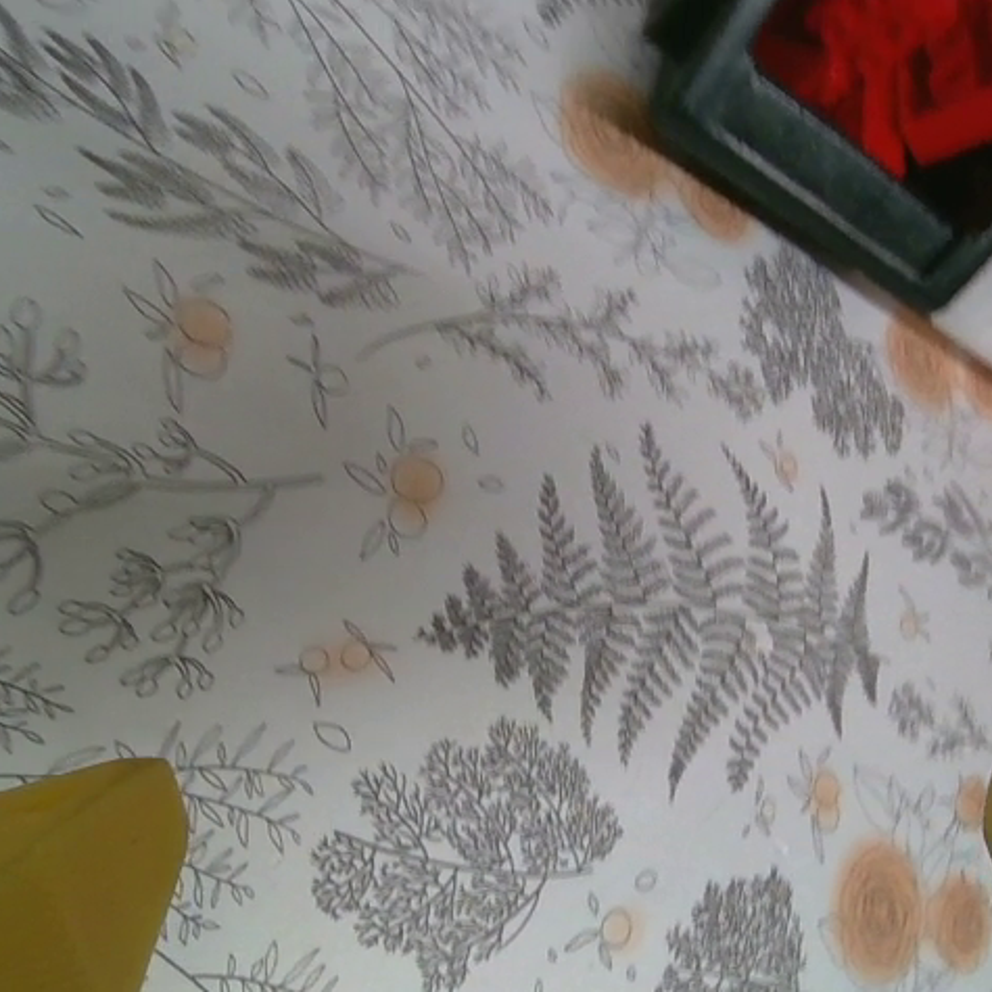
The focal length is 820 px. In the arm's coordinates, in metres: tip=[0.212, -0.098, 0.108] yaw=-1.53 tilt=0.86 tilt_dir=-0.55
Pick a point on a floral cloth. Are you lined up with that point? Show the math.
Floral cloth: pixel (583, 600)
Going straight down, the gripper lands at: (338, 742)
Error right in the image ~ 0.062 m
Error up in the image ~ 0.032 m
Image right, in the arm's axes = (cos(yaw), sin(yaw)) = (cos(-1.53), sin(-1.53)) = (0.041, -0.999)
Image up, in the arm's axes = (-sin(yaw), cos(yaw)) = (0.999, 0.041)
Move = error right * image right + error up * image up = 0.062 * (0.041, -0.999) + 0.032 * (0.999, 0.041) = (0.035, -0.061) m
Goal = tip + move = (0.212, -0.098) + (0.035, -0.061) = (0.247, -0.159) m
Length of the move = sqrt(0.035**2 + (-0.061)**2) = 0.070 m
Lined up (within 0.02 m)? 0.070 >= 0.02, so no
